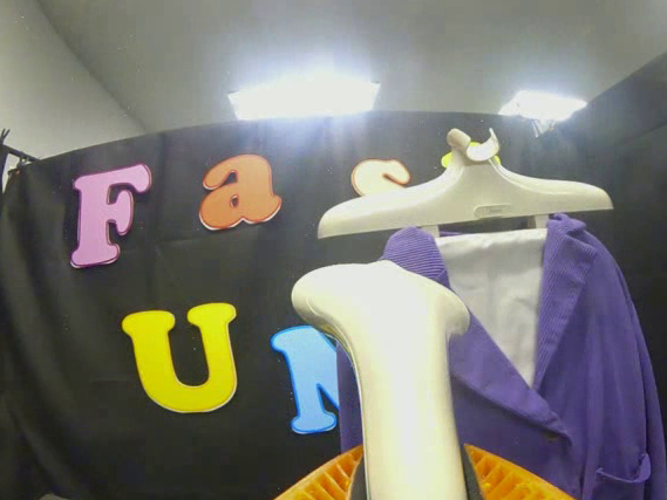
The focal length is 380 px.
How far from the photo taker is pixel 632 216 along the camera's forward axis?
2.460ft

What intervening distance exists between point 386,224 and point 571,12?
2.51 m

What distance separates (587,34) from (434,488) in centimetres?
302.0

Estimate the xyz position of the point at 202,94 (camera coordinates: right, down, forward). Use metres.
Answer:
(-1.042, -1.334, 2.561)

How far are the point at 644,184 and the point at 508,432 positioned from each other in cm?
79.8

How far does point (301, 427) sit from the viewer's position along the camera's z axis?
0.85 meters

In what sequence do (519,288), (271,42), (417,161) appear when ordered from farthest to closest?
(271,42) → (417,161) → (519,288)

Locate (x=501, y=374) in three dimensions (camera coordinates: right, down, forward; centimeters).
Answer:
(16.3, 14.2, 33.7)

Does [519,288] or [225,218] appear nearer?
[519,288]

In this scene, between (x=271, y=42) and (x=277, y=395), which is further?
(x=271, y=42)

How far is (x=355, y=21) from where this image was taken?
1967 mm

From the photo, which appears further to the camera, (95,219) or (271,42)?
(271,42)

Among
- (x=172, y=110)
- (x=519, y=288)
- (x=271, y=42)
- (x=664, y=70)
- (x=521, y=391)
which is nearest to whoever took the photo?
(x=521, y=391)

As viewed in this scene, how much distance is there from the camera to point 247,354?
0.91 meters

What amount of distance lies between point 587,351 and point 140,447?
1005 mm

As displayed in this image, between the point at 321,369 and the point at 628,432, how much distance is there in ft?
2.31

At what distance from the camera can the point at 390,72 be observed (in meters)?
2.61

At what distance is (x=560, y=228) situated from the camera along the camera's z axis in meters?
0.39

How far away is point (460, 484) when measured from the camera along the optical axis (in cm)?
8.9

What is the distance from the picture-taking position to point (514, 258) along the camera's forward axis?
396mm

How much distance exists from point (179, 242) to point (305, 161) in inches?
17.00

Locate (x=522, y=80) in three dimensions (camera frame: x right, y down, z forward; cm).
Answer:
(147.0, -169.7, 265.5)

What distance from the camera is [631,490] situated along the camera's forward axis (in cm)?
26.2
